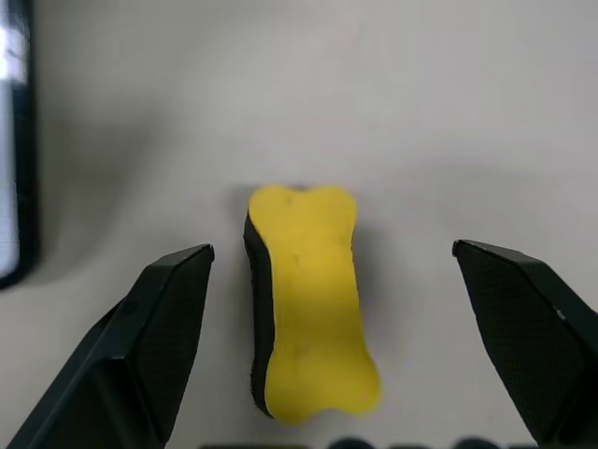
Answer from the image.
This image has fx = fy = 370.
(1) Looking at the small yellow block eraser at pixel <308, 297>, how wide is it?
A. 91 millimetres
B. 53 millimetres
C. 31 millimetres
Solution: C.
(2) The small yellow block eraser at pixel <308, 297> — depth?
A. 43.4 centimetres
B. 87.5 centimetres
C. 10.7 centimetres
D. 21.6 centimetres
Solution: C.
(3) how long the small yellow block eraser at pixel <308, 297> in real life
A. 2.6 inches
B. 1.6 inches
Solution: A.
